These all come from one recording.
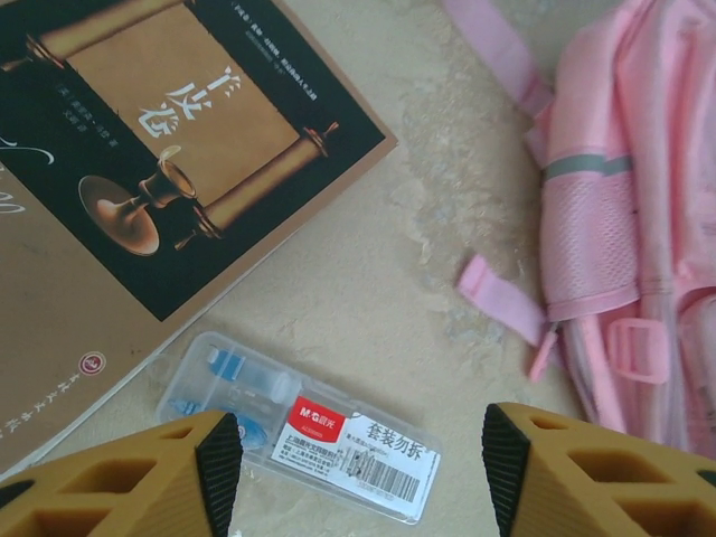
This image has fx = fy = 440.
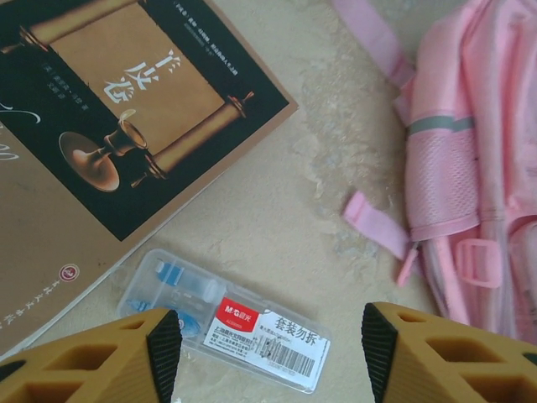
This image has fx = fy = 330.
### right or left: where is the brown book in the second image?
left

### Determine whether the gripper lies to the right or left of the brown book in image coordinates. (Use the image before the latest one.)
right

